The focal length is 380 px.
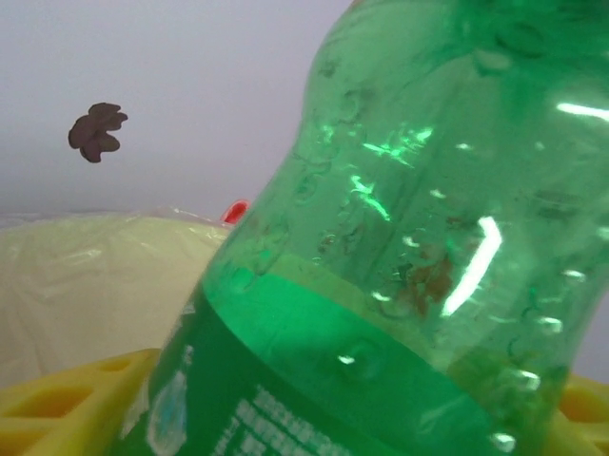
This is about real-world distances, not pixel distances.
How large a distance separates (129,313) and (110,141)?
0.389 ft

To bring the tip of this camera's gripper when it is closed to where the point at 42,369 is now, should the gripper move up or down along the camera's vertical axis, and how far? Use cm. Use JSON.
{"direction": "down", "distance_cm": 5.2}

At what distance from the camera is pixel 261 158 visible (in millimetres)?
358

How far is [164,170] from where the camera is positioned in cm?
29.5

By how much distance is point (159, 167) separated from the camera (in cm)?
29.1

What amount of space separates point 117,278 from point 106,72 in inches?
5.09

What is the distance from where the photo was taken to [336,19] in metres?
0.329

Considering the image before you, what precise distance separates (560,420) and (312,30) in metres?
0.330

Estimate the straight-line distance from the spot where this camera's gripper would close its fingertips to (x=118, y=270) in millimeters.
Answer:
174

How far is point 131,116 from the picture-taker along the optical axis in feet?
0.842

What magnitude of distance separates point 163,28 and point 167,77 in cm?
3.1

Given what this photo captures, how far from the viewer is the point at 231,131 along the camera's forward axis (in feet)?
1.048

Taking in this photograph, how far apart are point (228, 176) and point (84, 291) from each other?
6.48 inches

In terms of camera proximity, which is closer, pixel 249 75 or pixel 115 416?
pixel 115 416

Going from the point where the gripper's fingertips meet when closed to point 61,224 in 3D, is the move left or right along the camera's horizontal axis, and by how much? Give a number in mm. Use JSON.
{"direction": "left", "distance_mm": 126}

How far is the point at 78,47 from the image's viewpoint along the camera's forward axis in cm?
21.6

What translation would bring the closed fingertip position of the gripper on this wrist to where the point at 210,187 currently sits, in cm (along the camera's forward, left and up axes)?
(24.1, 8.5, 6.6)

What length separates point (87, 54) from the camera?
0.220 metres

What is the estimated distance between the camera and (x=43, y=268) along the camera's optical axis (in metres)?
0.189

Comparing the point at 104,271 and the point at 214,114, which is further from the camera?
the point at 214,114

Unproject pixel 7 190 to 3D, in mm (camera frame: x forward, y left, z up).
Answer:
(228, 184, 23)

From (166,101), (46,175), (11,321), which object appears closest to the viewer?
(11,321)

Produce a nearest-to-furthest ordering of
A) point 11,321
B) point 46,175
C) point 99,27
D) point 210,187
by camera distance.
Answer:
point 11,321 < point 99,27 < point 46,175 < point 210,187

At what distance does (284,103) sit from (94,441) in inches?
12.46

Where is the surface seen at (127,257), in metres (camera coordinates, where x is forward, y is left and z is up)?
(0.227, 0.108, -0.018)

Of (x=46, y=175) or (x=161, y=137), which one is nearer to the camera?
(x=46, y=175)

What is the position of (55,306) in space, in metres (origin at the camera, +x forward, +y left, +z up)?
(0.204, 0.137, -0.043)
